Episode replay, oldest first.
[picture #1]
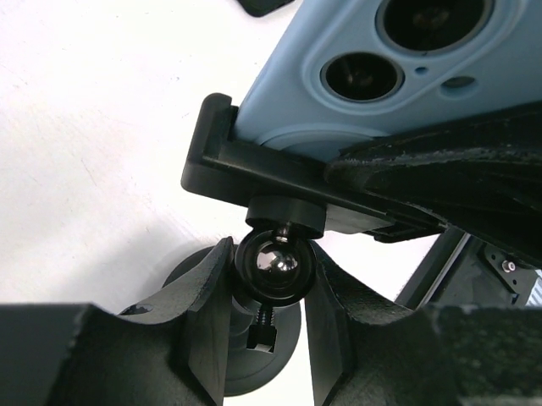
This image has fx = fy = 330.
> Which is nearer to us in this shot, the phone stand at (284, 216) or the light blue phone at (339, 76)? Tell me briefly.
Closer: the light blue phone
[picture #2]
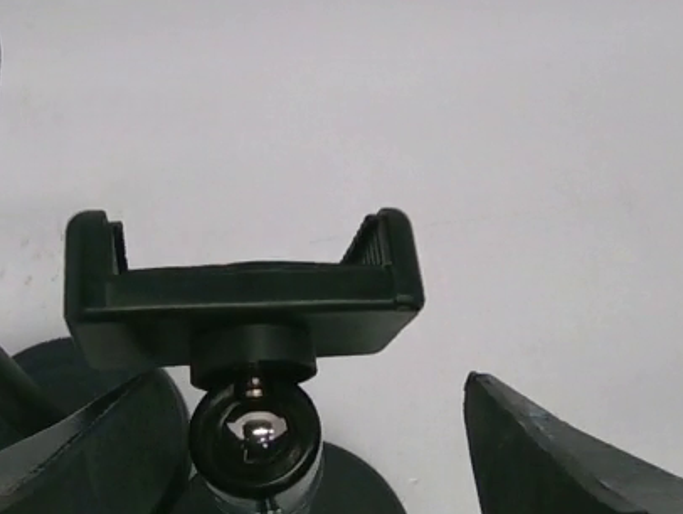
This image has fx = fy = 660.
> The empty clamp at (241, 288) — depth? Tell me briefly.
12.8 cm from the camera.
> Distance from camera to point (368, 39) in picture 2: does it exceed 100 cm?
no
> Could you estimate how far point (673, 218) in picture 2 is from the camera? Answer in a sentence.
I'd estimate 38.9 cm.
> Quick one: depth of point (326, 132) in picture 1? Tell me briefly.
Maybe 8.9 cm.
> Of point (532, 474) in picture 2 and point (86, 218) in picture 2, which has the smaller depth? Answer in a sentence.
Point (532, 474) in picture 2 is in front.
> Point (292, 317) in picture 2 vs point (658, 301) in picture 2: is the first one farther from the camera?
no
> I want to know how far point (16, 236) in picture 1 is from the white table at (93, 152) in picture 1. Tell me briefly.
8.0 cm
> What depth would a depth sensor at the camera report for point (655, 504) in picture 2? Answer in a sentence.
That's 7.6 cm.
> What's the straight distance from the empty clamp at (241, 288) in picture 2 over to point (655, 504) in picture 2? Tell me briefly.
Straight line: 8.0 cm.
